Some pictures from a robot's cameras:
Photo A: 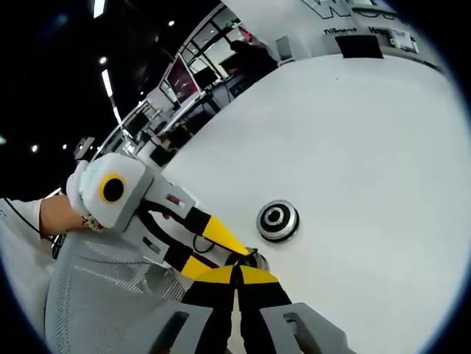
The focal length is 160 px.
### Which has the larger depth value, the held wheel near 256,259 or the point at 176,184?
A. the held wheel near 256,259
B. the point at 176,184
B.

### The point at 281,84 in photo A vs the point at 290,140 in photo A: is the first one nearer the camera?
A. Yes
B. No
B.

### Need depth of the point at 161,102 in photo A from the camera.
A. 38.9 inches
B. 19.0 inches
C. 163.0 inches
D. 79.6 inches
C.

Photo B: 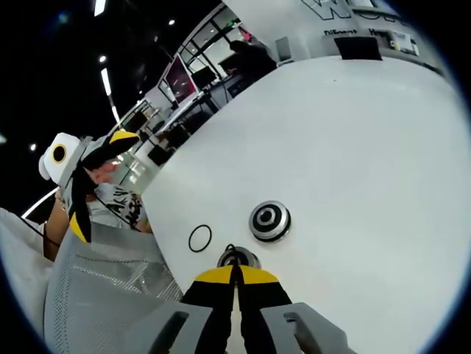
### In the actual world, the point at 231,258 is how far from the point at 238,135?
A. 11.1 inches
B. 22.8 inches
A.

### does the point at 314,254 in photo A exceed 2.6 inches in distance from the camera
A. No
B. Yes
B.

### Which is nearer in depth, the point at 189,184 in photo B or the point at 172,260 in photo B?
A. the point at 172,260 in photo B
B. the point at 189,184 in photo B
A.

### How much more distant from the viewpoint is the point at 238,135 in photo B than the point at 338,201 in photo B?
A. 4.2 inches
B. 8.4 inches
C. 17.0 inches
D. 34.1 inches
B.

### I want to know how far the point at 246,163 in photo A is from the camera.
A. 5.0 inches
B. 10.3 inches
B.

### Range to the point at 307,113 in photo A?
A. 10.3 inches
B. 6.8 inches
A.

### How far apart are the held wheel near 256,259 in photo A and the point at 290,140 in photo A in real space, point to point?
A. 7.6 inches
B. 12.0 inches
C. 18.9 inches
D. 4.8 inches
A.

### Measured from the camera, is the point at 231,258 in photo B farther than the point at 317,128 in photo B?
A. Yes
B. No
B.

